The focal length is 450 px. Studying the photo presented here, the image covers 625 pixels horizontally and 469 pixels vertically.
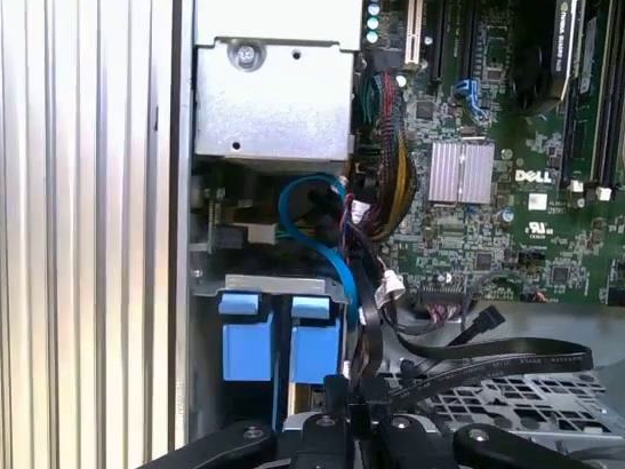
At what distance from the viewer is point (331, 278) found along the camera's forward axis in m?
0.229

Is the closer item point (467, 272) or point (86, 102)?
point (467, 272)

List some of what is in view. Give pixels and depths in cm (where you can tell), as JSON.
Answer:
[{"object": "thin blue wire", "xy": [285, 208]}, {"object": "black flat wire", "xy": [501, 356]}, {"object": "perforated cage", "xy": [510, 398], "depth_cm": 30.1}]

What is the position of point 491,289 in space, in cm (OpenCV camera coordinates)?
(13.3, 4.1, 33.0)

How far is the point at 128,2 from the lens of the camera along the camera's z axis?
0.347 meters

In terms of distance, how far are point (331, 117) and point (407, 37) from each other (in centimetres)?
15.8

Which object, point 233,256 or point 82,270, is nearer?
point 233,256

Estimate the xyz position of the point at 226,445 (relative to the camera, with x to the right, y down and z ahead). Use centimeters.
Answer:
(-2.0, 5.0, 10.4)

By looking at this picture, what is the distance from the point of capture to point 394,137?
247 mm

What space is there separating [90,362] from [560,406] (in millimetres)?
352

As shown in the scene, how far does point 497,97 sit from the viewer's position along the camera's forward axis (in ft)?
1.044

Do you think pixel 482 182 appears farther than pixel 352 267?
Yes

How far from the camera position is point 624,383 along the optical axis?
28.0cm

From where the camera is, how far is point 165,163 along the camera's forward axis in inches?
13.95

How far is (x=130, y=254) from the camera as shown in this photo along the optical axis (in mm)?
356

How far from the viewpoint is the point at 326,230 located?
0.862ft

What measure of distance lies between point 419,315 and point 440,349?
1.20 inches

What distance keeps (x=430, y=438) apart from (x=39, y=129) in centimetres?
36.6
